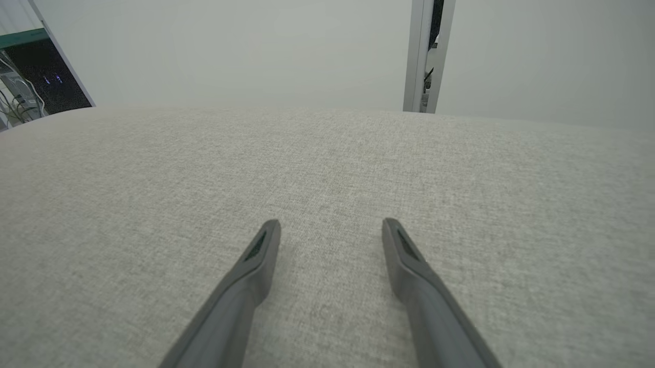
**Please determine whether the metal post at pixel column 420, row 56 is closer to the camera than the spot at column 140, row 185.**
No

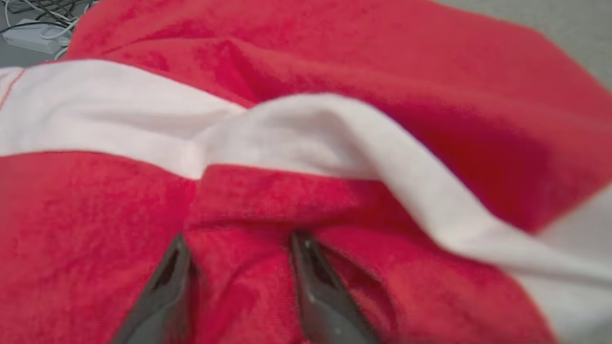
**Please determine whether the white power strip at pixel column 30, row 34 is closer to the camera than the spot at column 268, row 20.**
No

